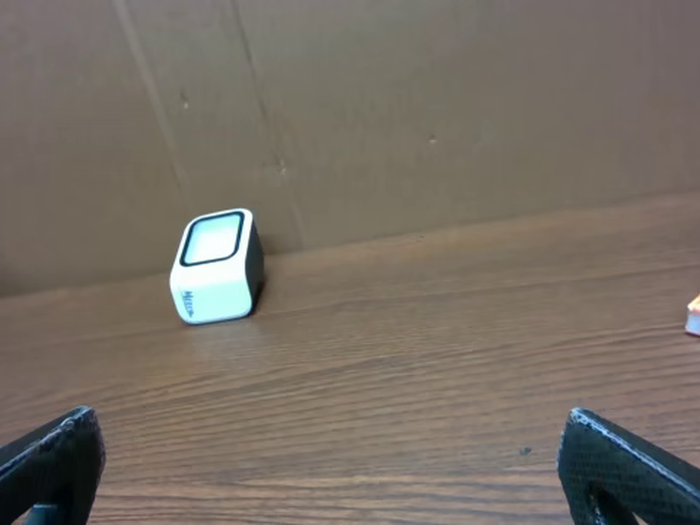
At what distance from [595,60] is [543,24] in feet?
0.234

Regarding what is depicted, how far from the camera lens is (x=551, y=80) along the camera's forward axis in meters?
0.540

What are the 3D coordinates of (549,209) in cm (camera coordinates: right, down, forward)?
(24.9, -6.7, 60.5)

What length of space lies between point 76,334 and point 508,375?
50.8 centimetres

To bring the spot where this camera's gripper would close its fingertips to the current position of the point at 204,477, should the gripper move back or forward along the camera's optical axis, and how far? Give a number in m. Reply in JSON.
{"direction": "forward", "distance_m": 0.238}

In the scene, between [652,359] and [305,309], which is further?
[305,309]

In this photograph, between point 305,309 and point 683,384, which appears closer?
point 683,384

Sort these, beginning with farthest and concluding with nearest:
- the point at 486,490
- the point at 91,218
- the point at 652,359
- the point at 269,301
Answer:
the point at 91,218, the point at 269,301, the point at 652,359, the point at 486,490

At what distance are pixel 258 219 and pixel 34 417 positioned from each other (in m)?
0.348

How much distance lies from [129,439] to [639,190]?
0.616 metres

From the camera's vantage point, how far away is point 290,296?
547mm

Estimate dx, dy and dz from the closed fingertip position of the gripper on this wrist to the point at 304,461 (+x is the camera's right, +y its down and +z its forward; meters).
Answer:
(-0.028, 0.104, 0.233)

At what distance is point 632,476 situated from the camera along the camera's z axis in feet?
0.246

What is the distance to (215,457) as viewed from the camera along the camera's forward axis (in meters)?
0.348

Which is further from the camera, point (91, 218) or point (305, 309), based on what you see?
point (91, 218)

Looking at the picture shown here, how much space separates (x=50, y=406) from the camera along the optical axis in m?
0.450

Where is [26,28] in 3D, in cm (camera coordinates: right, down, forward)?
(-40.9, -29.6, 57.3)

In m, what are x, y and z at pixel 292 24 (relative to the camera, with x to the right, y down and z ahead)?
(-0.067, -0.275, 0.540)

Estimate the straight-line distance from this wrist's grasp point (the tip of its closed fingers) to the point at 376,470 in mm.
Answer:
238

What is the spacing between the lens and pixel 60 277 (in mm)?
740

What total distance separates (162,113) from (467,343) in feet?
1.558

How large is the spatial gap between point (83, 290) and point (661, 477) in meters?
0.776

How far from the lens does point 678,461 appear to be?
0.072 meters

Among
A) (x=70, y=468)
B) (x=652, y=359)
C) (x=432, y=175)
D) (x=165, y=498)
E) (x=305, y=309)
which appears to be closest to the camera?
(x=70, y=468)

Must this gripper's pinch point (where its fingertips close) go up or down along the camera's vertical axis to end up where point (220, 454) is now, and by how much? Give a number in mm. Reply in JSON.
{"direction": "down", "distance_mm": 109}

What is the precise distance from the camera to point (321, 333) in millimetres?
468

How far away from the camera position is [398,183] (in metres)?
0.611
